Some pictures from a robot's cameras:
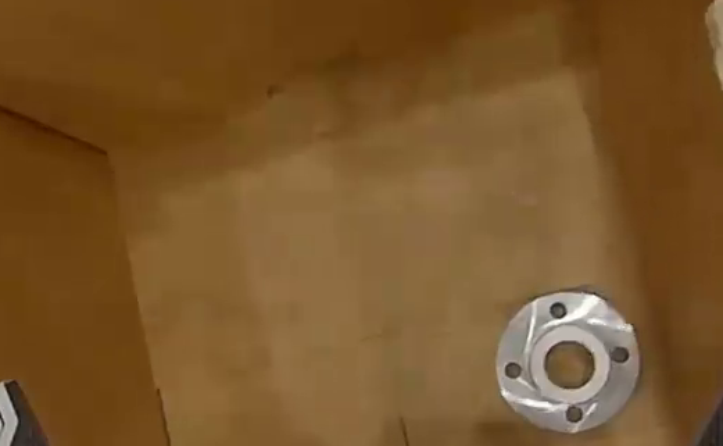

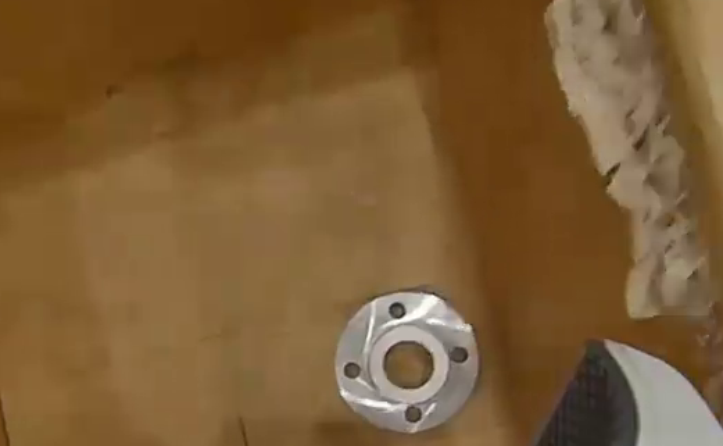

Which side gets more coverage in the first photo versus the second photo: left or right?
Left.
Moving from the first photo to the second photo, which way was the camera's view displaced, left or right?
Right.
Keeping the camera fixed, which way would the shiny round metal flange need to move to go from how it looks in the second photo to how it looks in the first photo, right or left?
Right.
